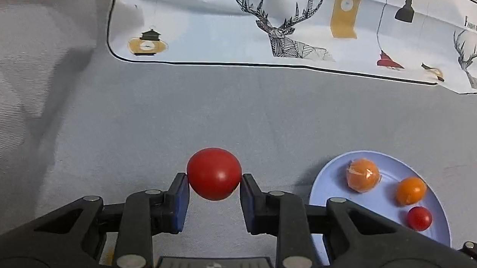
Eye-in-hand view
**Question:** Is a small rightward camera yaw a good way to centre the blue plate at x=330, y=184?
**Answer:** yes

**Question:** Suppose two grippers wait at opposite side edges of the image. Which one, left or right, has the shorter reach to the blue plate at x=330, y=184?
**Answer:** right

